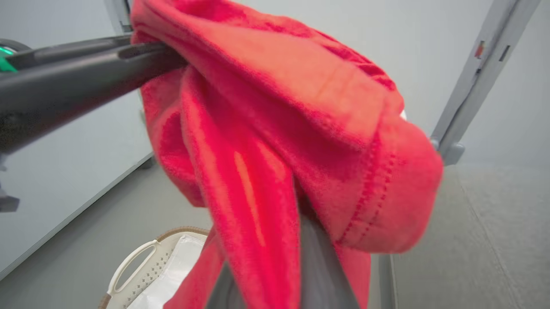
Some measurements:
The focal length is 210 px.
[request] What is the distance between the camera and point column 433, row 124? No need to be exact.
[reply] ~23 in.
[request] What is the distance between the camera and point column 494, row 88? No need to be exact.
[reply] ~20 in.
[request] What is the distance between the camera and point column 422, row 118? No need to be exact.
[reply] ~23 in.
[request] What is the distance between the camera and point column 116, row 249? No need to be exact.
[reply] ~23 in.
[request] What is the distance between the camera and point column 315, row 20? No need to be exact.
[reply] ~21 in.
